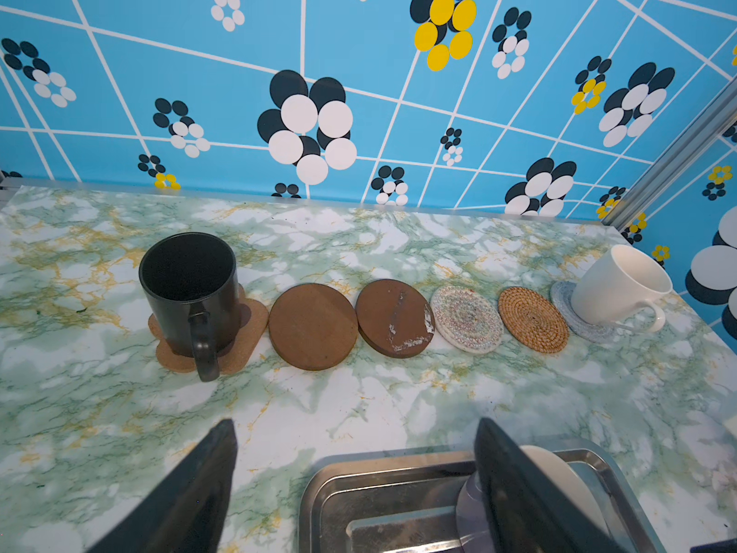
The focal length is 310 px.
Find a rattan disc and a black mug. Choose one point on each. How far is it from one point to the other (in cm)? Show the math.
Rattan disc: pixel (533, 319), depth ≈ 46.5 cm
Black mug: pixel (189, 266), depth ≈ 32.7 cm
Difference across the image ≈ 45.0 cm
Depth difference = 46.5 - 32.7 = 13.8 cm
Distance = sqrt(difference across the image^2 + depth difference^2) = sqrt(45.0^2 + 13.8^2) = 47.1 cm
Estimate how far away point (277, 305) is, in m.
0.386
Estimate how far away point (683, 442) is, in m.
0.389
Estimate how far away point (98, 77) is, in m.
0.406
